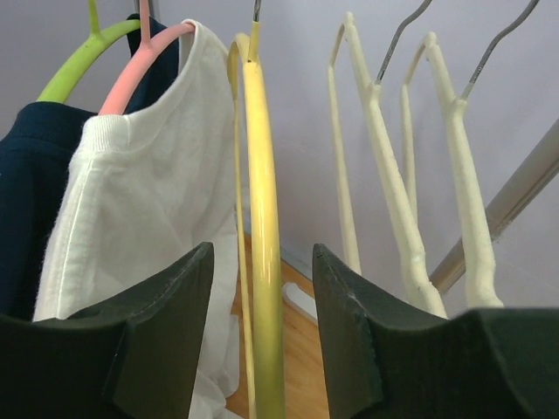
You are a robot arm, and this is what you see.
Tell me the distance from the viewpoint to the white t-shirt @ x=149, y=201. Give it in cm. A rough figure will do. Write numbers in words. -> twenty centimetres
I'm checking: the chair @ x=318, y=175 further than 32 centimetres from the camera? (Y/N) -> not in the image
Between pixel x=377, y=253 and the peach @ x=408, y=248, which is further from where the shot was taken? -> no peach visible
